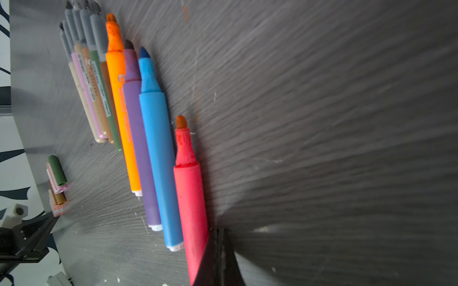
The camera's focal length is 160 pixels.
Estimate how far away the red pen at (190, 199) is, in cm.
9.2
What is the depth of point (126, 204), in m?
0.17
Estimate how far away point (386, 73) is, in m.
0.05
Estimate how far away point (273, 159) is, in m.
0.07
